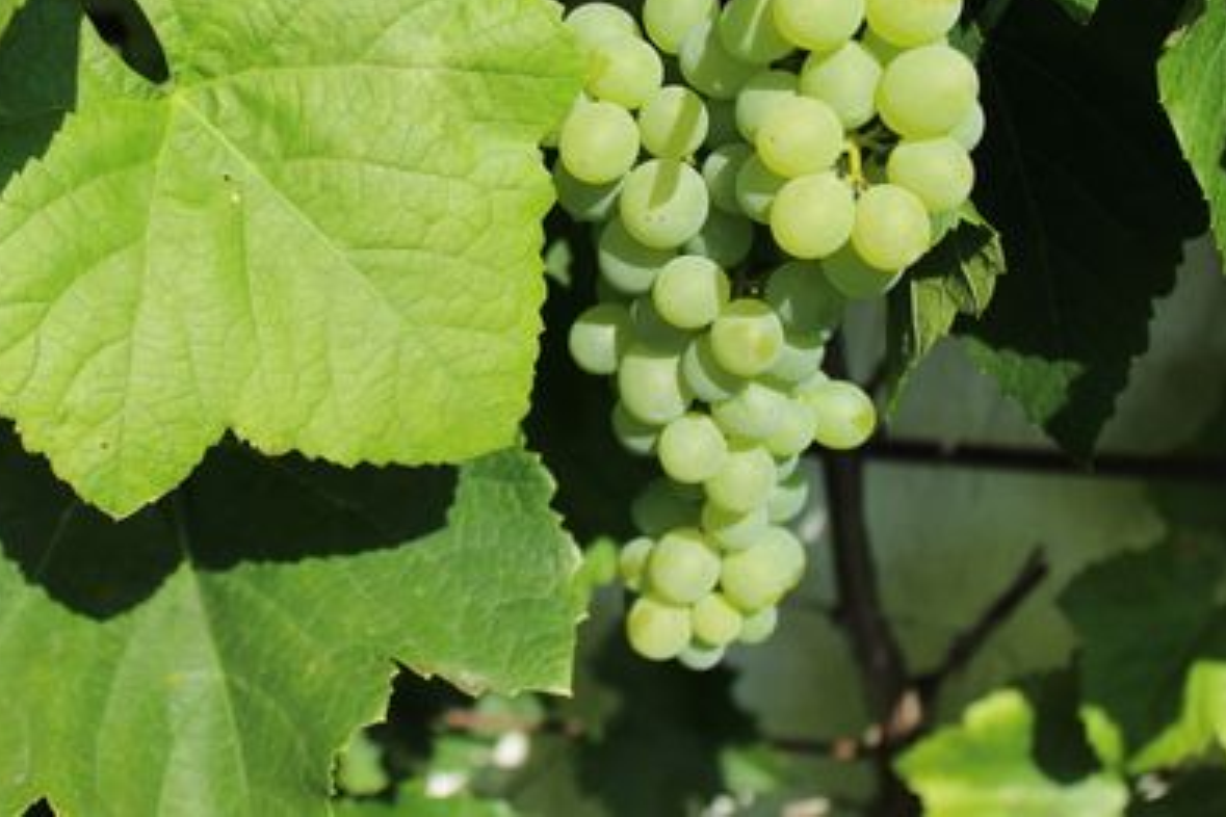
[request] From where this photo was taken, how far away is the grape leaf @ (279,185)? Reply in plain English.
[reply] The depth is 57.9 cm.
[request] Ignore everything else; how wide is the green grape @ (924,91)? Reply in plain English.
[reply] 1.8 cm, roughly.
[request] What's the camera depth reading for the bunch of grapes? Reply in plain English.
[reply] Roughly 60.0 cm from the viewpoint.
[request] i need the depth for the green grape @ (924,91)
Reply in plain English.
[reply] It's roughly 54.5 cm from the lens.
